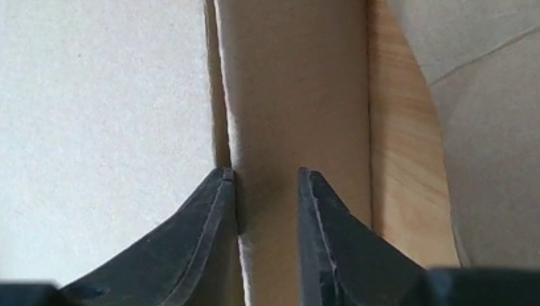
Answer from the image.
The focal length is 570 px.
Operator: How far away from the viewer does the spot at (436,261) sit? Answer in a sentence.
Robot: Along the camera's viewing axis, the spot at (436,261) is 7.0 in out.
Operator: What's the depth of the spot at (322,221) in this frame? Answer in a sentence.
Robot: In camera coordinates, the spot at (322,221) has a depth of 4.0 in.
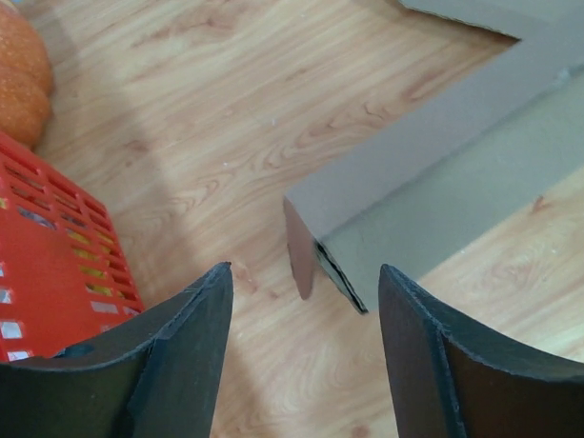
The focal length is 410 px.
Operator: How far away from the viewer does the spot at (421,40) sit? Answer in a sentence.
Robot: Along the camera's viewing axis, the spot at (421,40) is 16.5 in out.
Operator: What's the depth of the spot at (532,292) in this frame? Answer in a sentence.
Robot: In camera coordinates, the spot at (532,292) has a depth of 14.1 in.
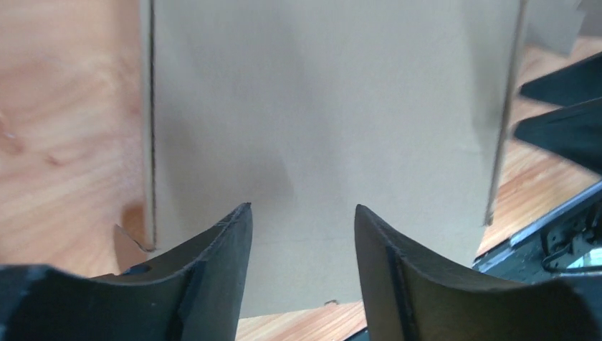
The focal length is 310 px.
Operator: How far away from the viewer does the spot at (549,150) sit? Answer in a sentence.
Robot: Along the camera's viewing axis, the spot at (549,150) is 8.0 in out.
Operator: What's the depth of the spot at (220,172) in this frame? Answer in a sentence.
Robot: In camera coordinates, the spot at (220,172) has a depth of 7.1 in.
